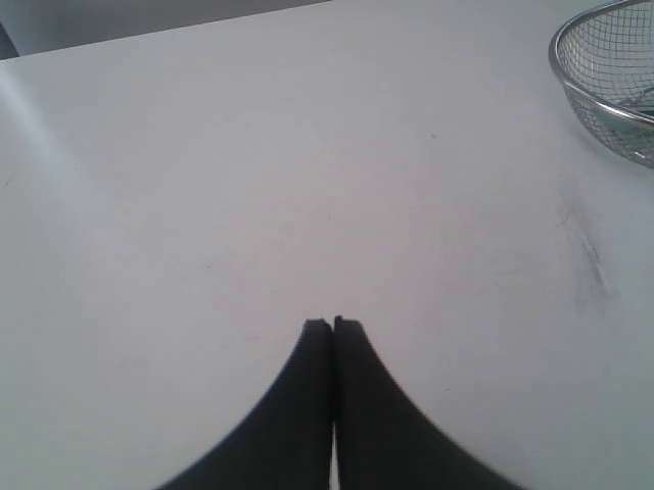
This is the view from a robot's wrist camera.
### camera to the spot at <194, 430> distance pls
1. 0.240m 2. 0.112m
1

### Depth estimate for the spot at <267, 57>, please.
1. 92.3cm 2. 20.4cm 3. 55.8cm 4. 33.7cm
3

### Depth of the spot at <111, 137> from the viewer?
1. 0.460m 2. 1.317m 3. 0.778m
1

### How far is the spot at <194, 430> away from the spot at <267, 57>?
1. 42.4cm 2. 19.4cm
1

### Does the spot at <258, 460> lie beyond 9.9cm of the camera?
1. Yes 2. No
2

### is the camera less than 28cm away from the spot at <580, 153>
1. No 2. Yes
1

